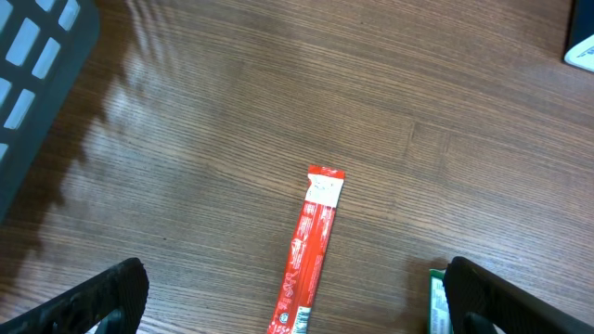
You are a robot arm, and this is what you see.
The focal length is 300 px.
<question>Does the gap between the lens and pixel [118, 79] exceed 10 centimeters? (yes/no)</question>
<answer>yes</answer>
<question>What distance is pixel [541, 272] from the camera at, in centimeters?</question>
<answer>28.3 centimeters</answer>
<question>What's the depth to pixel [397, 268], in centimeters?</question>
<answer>26.5 centimeters</answer>
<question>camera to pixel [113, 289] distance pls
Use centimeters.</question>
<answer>7.9 centimeters</answer>
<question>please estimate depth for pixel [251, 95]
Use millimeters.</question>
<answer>260 millimeters</answer>
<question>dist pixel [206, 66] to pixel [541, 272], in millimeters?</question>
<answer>363 millimeters</answer>
